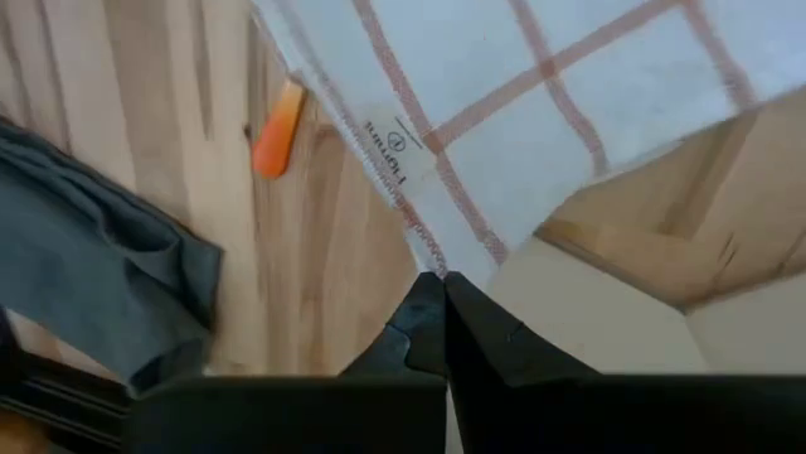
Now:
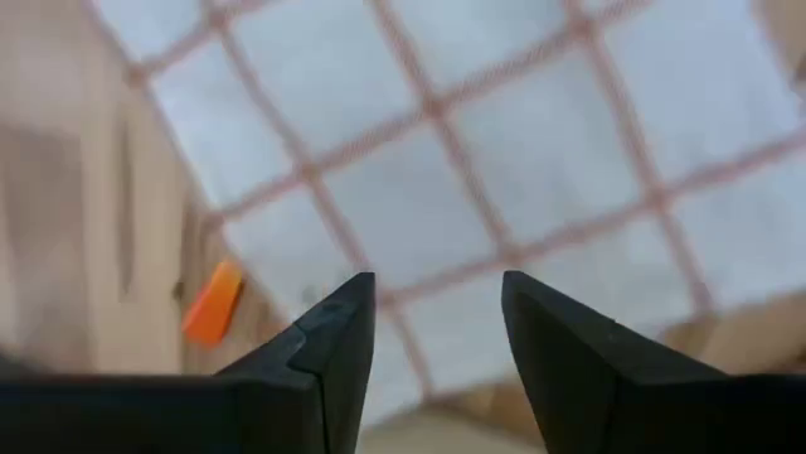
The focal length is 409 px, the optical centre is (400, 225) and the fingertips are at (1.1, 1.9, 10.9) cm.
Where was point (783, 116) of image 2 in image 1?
out of view
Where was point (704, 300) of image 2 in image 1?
[742, 96]
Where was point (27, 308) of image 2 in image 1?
[136, 154]
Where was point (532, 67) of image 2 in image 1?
out of view
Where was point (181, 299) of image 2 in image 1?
[250, 137]
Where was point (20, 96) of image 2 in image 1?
out of view
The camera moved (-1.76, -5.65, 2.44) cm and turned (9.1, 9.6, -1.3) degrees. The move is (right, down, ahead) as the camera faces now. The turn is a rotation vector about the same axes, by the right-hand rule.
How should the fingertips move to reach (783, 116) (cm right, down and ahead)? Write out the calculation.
In image 1: out of view, so can't triangulate
Depth by eye ≈ 15.7 cm
Right of the camera ≈ 14.9 cm
Down from the camera ≈ -4.2 cm
From the fingertips = (right, down, depth) - fingertips = (14.9, -4.2, 15.7) - (1.1, 1.9, 10.9) = (13.8, -6.1, 4.8) cm
Between the fingers? no
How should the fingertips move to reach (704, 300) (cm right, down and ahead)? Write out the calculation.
In image 1: (742, 96)
Lens distortion: small
Corrected for the turn = (742, 96) rotated by (-9.1, -9.6, 1.3) degrees = (632, 181)
Parallax in y = 181 - 300 = -119 px
Pixels from centre = 181 - 225 = -44 px
Depth = (focal length · move down - pixels from centre · move ahead) / parallax = (409 · (-5.65) - (-44) · 2.44) / (-119) = (-2310.85 - (-107.36)) / (-119) = -2203.49 / (-119) = 18.5 cm
Right of the camera ≈ 14.0 cm
Down from the camera ≈ 3.4 cm
From the fingertips = (right, down, depth) - fingertips = (14.0, 3.4, 18.5) - (1.1, 1.9, 10.9) = (12.9, 1.5, 7.6) cm
Between the fingers? no
